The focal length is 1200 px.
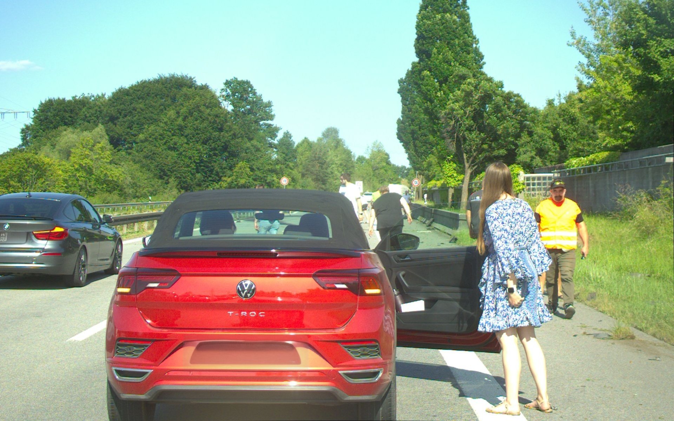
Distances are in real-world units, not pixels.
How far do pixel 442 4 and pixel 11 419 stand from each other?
5831 cm

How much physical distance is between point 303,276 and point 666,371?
4821mm

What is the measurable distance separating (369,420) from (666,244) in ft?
61.3

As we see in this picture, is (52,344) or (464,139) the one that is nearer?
(52,344)

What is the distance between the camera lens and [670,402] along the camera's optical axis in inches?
351

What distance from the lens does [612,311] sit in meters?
15.5

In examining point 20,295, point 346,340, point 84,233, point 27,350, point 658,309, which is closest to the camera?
point 346,340

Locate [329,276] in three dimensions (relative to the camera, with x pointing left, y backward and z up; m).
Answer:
(0.03, -6.88, -0.40)

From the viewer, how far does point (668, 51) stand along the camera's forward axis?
1175 inches

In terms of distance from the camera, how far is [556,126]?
51749 mm

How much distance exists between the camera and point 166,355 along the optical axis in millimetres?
6856

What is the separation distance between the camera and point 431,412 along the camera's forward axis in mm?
8426

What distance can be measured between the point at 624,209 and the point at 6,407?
28.8 meters

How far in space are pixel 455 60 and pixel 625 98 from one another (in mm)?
23427

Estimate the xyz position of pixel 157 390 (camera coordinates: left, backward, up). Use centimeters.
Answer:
(101, -687, -104)

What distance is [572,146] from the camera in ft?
172

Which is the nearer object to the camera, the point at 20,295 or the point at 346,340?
the point at 346,340

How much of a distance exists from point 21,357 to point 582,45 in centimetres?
3560

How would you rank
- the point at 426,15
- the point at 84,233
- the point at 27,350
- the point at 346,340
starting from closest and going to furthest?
the point at 346,340 < the point at 27,350 < the point at 84,233 < the point at 426,15

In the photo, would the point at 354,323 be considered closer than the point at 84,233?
Yes

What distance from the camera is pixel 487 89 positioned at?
5556cm

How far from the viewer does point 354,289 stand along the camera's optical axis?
6.97 m

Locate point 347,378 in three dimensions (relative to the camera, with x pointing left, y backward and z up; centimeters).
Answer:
(-7, -682, -97)
